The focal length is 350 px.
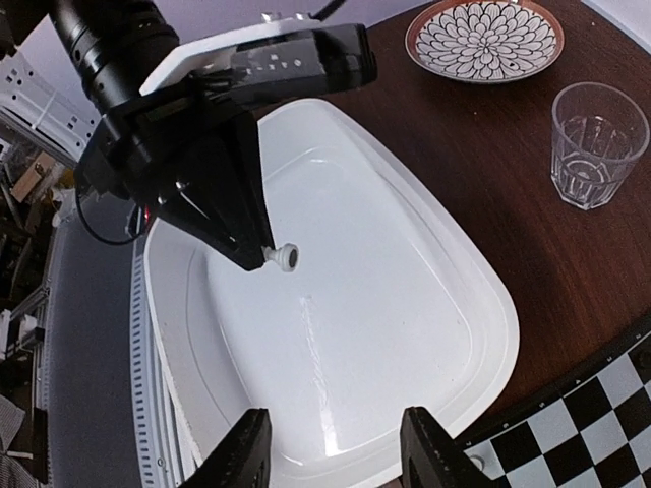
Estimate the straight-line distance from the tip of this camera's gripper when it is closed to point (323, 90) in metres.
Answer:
0.10

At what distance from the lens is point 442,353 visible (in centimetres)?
26.4

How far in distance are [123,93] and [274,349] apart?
10.68 inches

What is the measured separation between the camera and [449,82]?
38.2 cm

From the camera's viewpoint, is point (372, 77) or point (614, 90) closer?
point (372, 77)

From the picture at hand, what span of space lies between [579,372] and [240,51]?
29.2 cm

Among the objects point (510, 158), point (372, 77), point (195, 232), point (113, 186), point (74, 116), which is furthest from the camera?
point (74, 116)

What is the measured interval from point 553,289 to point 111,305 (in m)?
0.60

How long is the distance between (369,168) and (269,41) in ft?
0.86

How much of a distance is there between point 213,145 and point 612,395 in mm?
311

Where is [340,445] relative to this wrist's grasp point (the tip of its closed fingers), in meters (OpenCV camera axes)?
(0.007, 0.123, 0.174)

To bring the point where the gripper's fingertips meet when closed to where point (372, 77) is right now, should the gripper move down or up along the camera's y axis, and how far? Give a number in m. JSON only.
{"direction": "up", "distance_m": 0.112}

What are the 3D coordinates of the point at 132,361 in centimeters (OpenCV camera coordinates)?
(-28.1, 16.9, 41.6)

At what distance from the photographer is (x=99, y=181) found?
0.14 m

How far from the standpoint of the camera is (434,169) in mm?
342

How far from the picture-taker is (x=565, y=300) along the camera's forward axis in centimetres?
24.0

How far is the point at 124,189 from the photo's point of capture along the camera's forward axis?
0.486 feet

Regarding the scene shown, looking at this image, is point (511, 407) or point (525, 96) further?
point (525, 96)

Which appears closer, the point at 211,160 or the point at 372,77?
the point at 372,77

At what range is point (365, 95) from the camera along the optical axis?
0.43 m

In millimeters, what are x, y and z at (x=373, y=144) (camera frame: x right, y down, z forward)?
(37, -83, 284)

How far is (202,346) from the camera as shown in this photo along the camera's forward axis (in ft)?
1.12

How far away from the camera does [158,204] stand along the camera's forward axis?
0.16 m

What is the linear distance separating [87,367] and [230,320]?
337 millimetres

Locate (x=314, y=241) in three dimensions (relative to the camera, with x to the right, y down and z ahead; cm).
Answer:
(-1.6, -0.1, 36.4)

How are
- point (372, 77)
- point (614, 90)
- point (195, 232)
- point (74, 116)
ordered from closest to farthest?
point (372, 77) → point (195, 232) → point (614, 90) → point (74, 116)

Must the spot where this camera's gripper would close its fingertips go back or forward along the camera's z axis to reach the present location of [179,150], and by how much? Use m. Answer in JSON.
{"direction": "forward", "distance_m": 0.041}
